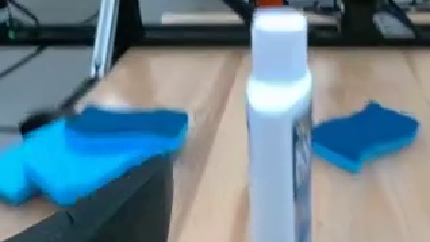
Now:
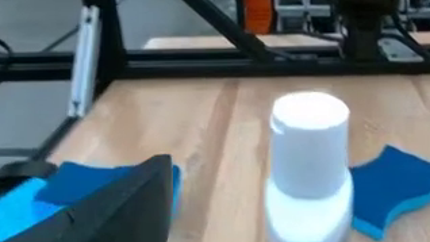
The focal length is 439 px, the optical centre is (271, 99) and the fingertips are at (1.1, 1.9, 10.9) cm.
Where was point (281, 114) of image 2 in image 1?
[260, 24]
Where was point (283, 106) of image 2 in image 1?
[261, 20]
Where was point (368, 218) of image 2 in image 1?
[347, 156]
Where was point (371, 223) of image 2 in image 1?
[349, 159]
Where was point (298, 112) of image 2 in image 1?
[273, 23]
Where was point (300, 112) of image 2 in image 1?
[275, 23]
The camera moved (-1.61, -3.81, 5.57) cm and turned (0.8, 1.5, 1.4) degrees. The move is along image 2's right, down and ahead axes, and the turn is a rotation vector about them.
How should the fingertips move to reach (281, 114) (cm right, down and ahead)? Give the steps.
Match in image 1: (260, 24)
Lens distortion: small
With the camera's turn undone = (260, 24) rotated by (-0.8, -1.5, -1.4) degrees = (247, 31)
Shift in y = 31 - 114 = -83 px
Pixels from centre = 31 - 99 = -68 px
Depth = (focal length * move down - pixels from centre * move ahead) / shift = (439 * (-3.81) - (-68) * 5.57) / (-83) = (-1672.59 - (-378.76)) / (-83) = -1293.83 / (-83) = 15.6 cm
Right of the camera = (x - centre x) * depth / focal length = (281 - 271) * 15.6 / 439 = 0.4 cm
Down from the camera = (y - centre y) * depth / focal length = (114 - 99) * 15.6 / 439 = 0.5 cm
Offset = (right, down, depth) - fingertips = (0.4, 0.5, 15.6) - (1.1, 1.9, 10.9) = (-0.7, -1.4, 4.7) cm
Would the fingertips close on that exact spot? no
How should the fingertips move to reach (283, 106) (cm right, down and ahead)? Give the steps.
Match in image 1: (261, 20)
Lens distortion: small
With the camera's turn undone = (261, 20) rotated by (-0.8, -1.5, -1.4) degrees = (248, 27)
Shift in y = 27 - 106 = -79 px
Pixels from centre = 27 - 99 = -72 px
Depth = (focal length * move down - pixels from centre * move ahead) / shift = (439 * (-3.81) - (-72) * 5.57) / (-79) = (-1672.59 - (-401.04)) / (-79) = -1271.55 / (-79) = 16.1 cm
Right of the camera = (x - centre x) * depth / focal length = (283 - 271) * 16.1 / 439 = 0.4 cm
Down from the camera = (y - centre y) * depth / focal length = (106 - 99) * 16.1 / 439 = 0.3 cm
Offset = (right, down, depth) - fingertips = (0.4, 0.3, 16.1) - (1.1, 1.9, 10.9) = (-0.7, -1.6, 5.2) cm
Would the fingertips close on that exact spot? no
